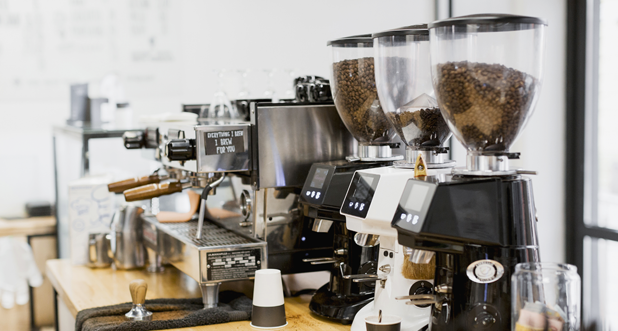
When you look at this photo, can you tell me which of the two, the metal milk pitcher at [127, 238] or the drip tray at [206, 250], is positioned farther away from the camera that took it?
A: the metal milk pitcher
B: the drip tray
A
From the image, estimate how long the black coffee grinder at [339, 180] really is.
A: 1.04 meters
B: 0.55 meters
B
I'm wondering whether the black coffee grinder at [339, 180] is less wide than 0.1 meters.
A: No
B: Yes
A
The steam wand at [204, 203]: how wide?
0.01 meters
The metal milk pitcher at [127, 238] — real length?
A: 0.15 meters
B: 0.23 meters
A
